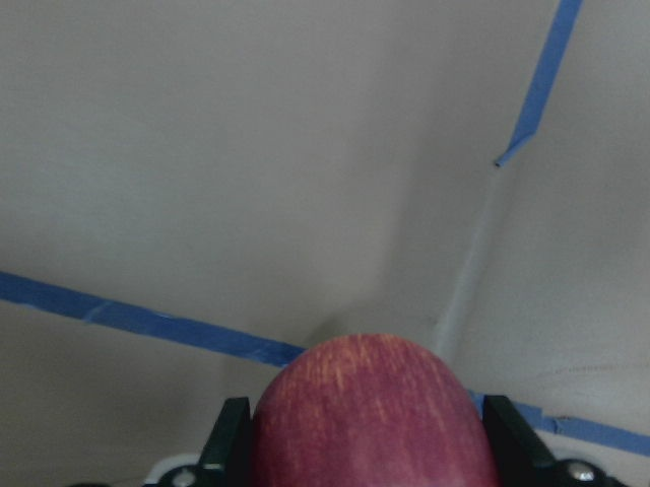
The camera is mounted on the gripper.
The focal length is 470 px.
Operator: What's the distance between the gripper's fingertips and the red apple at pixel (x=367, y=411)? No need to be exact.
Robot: ~4 centimetres.
